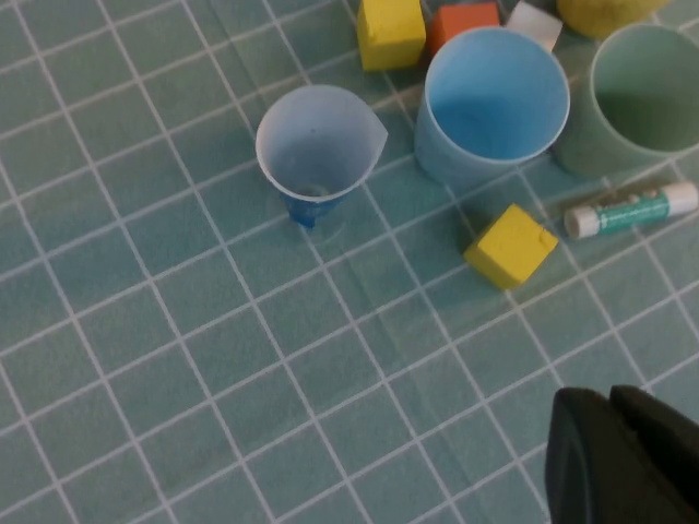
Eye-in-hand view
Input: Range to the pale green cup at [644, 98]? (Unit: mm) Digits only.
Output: 410
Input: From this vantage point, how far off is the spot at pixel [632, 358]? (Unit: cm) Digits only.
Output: 41.9
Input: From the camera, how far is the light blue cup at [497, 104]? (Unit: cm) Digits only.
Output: 40.0
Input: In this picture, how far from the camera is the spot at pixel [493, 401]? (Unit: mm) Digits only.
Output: 405
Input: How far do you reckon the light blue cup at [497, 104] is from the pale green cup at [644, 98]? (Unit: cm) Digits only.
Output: 9.2
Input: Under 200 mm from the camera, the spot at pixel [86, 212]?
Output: No
